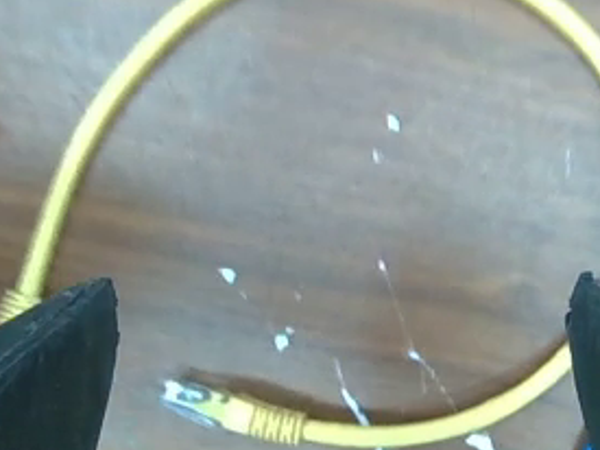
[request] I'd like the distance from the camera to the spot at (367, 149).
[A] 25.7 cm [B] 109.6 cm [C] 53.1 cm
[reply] A
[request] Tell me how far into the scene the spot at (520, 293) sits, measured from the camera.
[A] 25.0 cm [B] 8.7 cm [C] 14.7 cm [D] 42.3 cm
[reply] A
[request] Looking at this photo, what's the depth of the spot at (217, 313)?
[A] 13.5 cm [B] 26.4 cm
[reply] B
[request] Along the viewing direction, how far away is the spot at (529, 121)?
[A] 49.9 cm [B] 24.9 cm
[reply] B
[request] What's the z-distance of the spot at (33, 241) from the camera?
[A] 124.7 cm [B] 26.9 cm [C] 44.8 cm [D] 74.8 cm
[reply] B
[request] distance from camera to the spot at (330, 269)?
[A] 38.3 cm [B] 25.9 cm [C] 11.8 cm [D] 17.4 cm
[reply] B
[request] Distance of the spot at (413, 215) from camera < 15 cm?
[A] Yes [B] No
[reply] B
